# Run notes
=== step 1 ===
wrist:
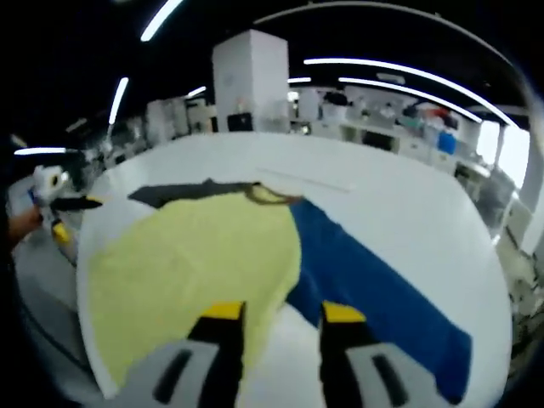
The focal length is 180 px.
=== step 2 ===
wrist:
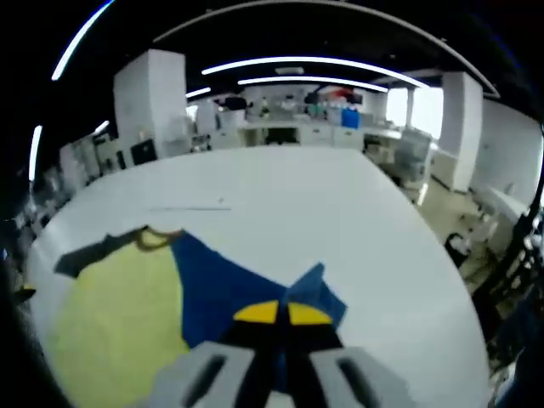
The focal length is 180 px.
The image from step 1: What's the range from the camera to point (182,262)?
23 centimeters.
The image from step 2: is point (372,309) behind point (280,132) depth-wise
No.
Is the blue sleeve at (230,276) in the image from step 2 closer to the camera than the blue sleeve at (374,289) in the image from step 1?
No.
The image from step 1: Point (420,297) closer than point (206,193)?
Yes.
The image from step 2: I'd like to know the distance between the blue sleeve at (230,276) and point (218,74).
657 centimeters.
